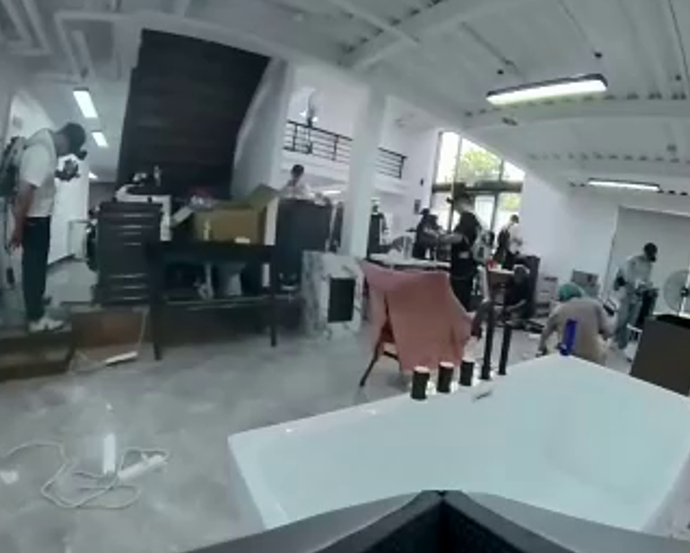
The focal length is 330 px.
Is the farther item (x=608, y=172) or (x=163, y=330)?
(x=608, y=172)

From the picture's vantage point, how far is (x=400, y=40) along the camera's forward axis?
2600 millimetres

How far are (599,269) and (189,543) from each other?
21.239ft

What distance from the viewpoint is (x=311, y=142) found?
30.420 feet

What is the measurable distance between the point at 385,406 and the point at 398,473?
201mm

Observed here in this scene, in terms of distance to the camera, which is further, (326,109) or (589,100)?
(326,109)

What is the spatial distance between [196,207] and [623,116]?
4.19 meters

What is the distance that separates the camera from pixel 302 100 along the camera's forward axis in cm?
936.1

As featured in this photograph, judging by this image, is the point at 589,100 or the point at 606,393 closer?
the point at 606,393

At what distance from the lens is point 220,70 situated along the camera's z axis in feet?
10.90

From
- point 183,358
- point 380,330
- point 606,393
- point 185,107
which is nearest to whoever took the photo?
point 606,393

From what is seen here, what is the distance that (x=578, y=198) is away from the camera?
16.779ft

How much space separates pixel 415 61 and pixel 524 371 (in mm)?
3384

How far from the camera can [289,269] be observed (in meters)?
3.56

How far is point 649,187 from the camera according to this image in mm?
3519

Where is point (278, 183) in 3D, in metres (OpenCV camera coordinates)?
(-0.696, -0.961, 3.482)

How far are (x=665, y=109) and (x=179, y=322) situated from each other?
16.418 feet

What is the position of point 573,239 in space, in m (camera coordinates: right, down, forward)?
(4.203, -0.833, 5.176)

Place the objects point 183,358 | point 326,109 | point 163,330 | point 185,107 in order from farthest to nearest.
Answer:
point 326,109 → point 185,107 → point 163,330 → point 183,358

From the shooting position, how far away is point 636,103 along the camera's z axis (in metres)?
2.31

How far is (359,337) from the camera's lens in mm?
3264

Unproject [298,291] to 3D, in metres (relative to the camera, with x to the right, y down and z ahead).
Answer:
(-0.482, 0.151, 3.461)

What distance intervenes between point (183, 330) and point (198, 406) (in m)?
1.40
